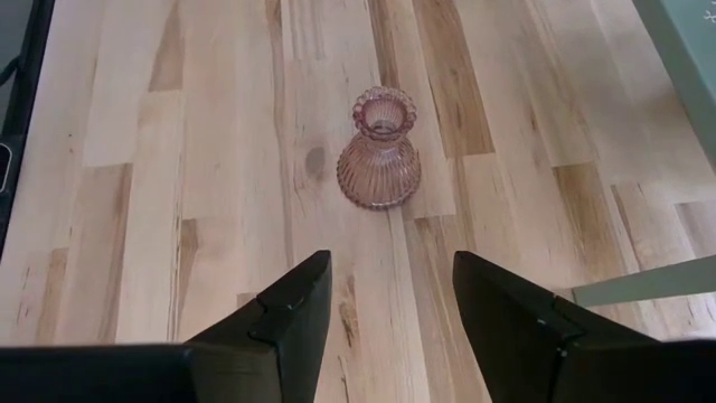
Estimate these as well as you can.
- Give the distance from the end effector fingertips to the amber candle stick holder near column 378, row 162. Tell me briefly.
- Roughly 0.156 m.
